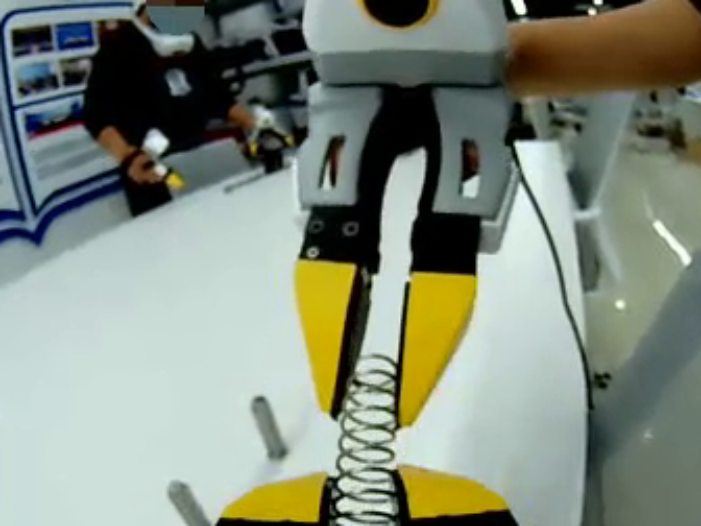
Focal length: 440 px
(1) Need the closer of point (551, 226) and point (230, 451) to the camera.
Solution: Point (230, 451).
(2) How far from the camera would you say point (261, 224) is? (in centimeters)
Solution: 93 cm.
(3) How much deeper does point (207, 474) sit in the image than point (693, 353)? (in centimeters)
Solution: 8 cm.
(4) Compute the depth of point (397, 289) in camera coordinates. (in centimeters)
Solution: 57 cm.
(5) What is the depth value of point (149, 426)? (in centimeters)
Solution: 37 cm.
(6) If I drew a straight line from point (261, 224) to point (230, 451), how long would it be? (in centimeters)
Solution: 65 cm.
